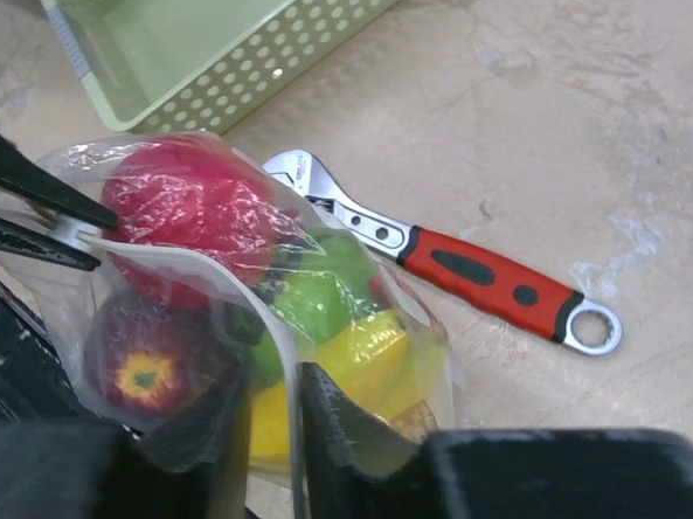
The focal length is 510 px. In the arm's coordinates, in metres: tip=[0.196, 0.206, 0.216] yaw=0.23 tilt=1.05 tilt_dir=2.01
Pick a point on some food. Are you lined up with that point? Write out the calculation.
Food: pixel (186, 196)
Where the gripper would land if lowered vertically: (384, 379)
Offset right in the image ≈ -0.041 m
Offset up in the image ≈ 0.064 m
Image right, in the arm's axes = (cos(yaw), sin(yaw)) = (cos(0.23), sin(0.23)) = (0.974, 0.228)
Image up, in the arm's axes = (-sin(yaw), cos(yaw)) = (-0.228, 0.974)
Move = offset right × image right + offset up × image up = -0.041 × (0.974, 0.228) + 0.064 × (-0.228, 0.974) = (-0.055, 0.053) m
Goal = tip + move = (0.196, 0.206) + (-0.055, 0.053) = (0.141, 0.259) m
Length of the move = √((-0.055)² + 0.053²) = 0.076 m
Lined up (within 0.02 m)? 0.076 ≥ 0.02, so no
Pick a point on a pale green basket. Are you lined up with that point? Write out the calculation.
Pale green basket: pixel (189, 33)
Where the gripper would land if lowered vertically: (384, 379)
Offset right in the image ≈ -0.153 m
Offset up in the image ≈ 0.300 m
Image right, in the arm's axes = (cos(yaw), sin(yaw)) = (cos(0.23), sin(0.23)) = (0.974, 0.228)
Image up, in the arm's axes = (-sin(yaw), cos(yaw)) = (-0.228, 0.974)
Move = offset right × image right + offset up × image up = -0.153 × (0.974, 0.228) + 0.300 × (-0.228, 0.974) = (-0.217, 0.257) m
Goal = tip + move = (0.196, 0.206) + (-0.217, 0.257) = (-0.021, 0.463) m
Length of the move = √((-0.217)² + 0.257²) = 0.336 m
Lined up (within 0.02 m)? 0.336 ≥ 0.02, so no
